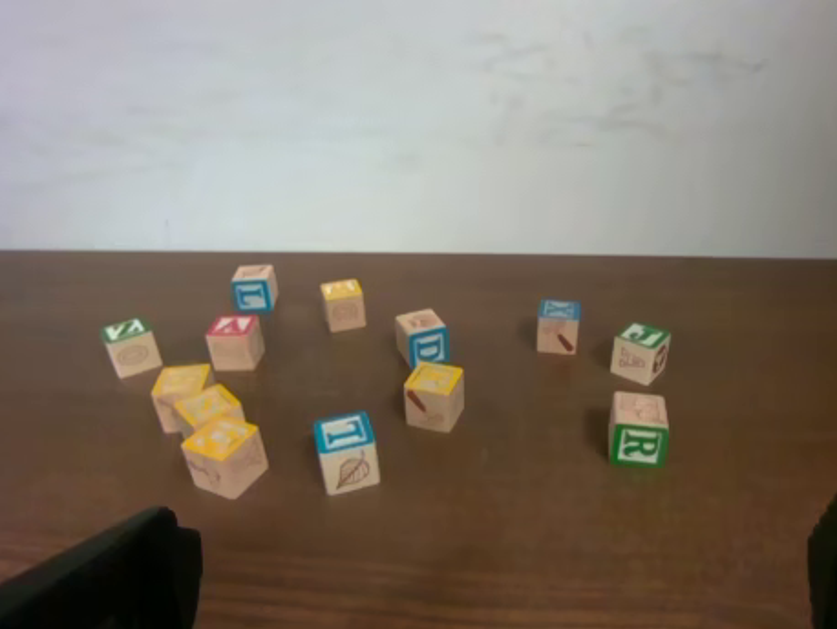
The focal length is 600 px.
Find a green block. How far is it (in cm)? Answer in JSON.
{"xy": [638, 447], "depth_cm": 34.0}
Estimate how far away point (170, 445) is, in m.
0.369
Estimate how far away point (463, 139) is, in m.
0.572
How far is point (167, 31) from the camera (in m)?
0.532
